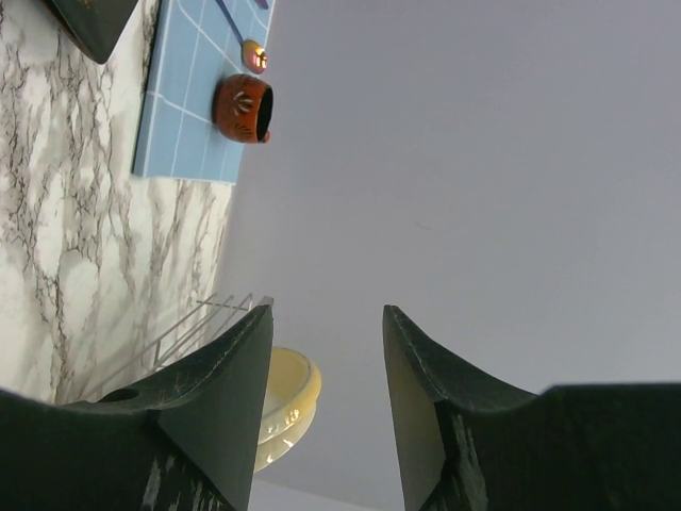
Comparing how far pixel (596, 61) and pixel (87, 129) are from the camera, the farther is pixel (596, 61).
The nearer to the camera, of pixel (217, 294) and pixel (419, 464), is pixel (419, 464).
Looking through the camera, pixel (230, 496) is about 9.4 centimetres away.
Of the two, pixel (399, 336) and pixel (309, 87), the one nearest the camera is pixel (399, 336).
